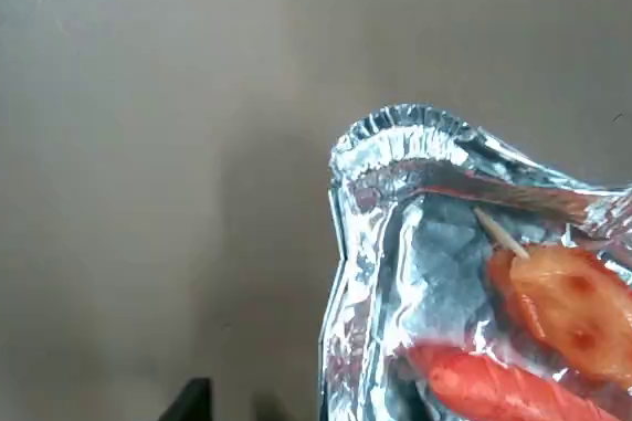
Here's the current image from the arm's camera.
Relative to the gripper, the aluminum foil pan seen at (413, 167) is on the right.
